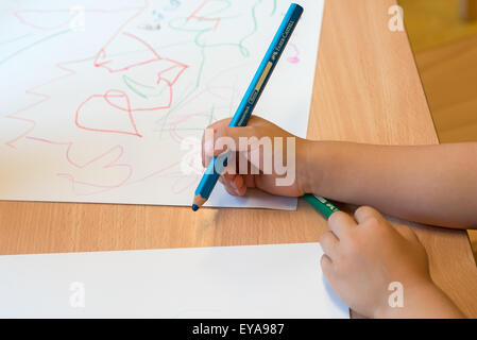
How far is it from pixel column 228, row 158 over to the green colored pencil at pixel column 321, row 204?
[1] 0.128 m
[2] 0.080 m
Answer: [2] 0.080 m
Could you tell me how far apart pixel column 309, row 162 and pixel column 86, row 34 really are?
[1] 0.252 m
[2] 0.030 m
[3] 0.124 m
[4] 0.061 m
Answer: [1] 0.252 m
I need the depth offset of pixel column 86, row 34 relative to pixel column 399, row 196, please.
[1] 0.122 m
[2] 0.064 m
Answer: [1] 0.122 m
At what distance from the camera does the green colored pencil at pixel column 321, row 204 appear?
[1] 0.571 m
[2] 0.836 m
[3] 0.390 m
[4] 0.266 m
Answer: [1] 0.571 m
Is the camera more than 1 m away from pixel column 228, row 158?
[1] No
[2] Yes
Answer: [1] No
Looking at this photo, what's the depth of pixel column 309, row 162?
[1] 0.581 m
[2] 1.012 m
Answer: [1] 0.581 m
